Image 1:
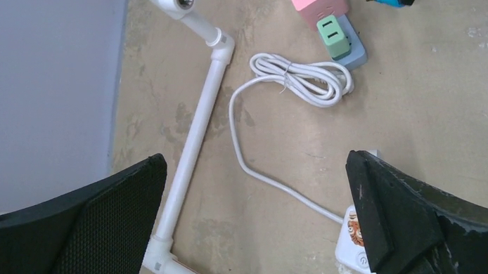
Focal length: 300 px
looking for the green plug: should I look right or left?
right

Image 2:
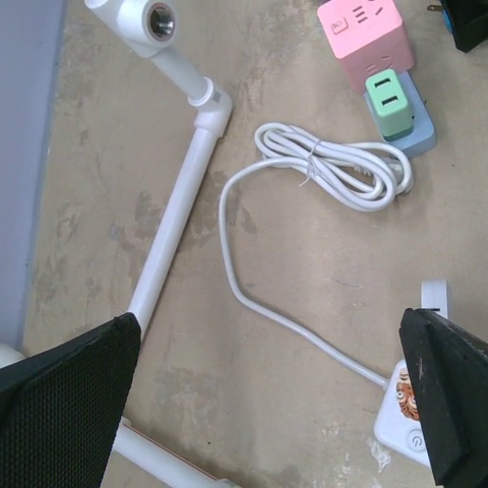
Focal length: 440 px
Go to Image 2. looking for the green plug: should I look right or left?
right

